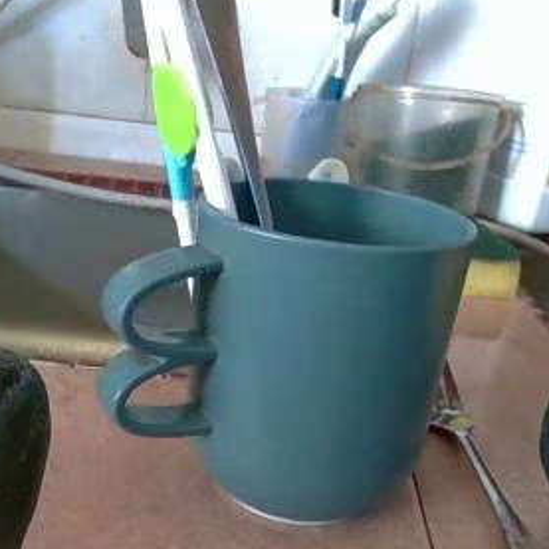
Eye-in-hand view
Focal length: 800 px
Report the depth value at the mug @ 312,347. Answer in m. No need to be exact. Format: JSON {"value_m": 0.22}
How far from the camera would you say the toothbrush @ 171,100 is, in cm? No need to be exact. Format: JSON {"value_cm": 23}
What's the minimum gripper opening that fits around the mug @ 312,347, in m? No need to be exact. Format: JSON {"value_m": 0.10}
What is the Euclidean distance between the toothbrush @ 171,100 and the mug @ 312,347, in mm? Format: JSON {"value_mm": 84}
